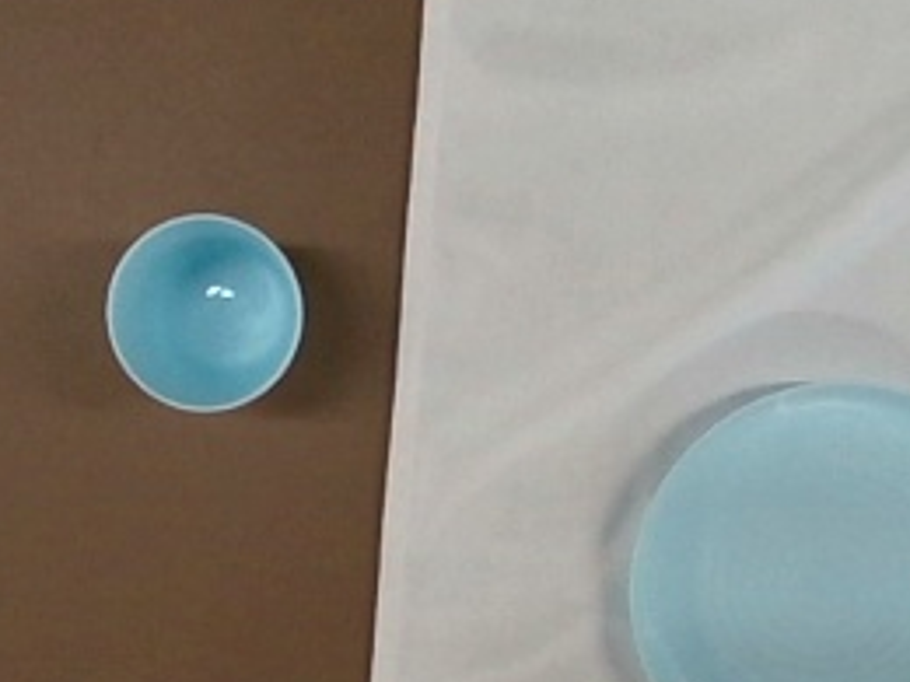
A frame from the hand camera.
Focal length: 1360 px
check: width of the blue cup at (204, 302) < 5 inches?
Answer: Yes.
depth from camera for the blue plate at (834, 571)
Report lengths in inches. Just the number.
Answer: 24.3
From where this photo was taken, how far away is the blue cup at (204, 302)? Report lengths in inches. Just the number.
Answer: 23.9
